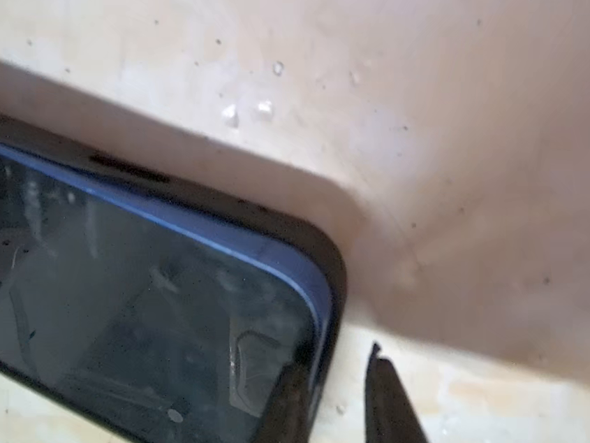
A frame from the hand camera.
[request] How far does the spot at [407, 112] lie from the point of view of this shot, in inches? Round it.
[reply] 3 inches
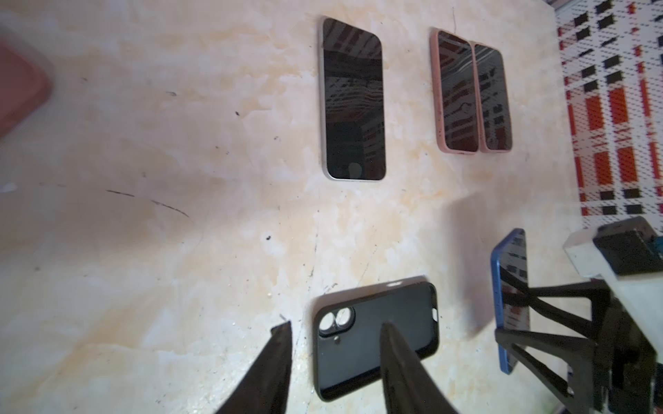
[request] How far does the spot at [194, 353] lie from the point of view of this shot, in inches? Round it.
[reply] 6 inches
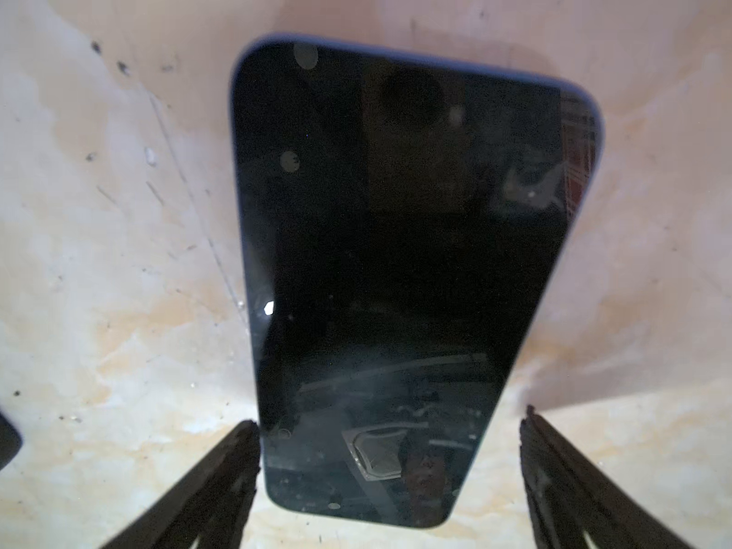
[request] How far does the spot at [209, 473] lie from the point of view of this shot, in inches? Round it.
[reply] 3 inches
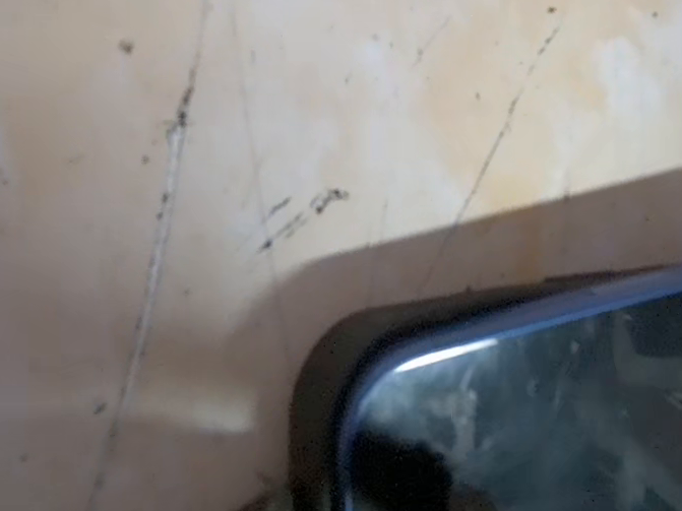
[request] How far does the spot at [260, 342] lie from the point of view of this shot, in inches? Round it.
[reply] 4 inches
